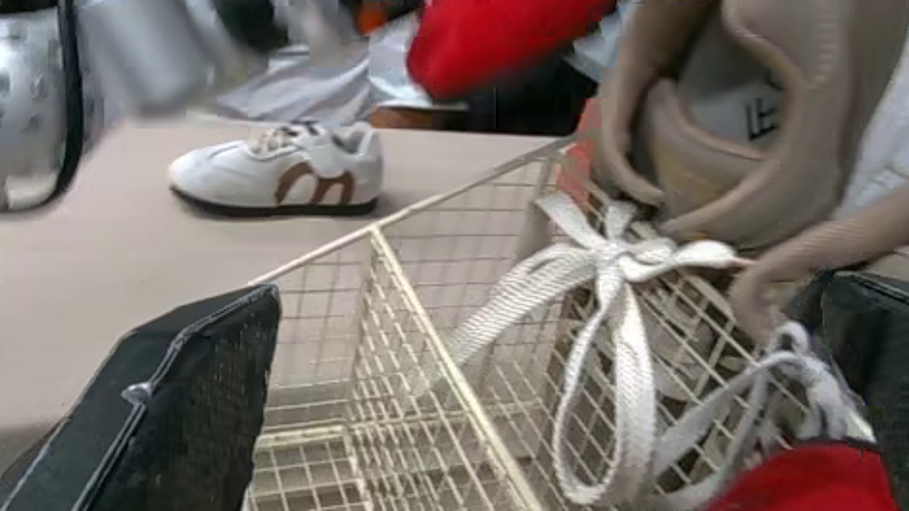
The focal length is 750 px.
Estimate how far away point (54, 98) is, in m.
0.25
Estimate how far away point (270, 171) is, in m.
0.54
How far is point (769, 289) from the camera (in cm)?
19.4
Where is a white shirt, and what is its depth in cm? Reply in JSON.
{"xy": [337, 91], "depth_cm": 92.5}
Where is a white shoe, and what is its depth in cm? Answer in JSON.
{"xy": [304, 168], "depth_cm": 54.8}
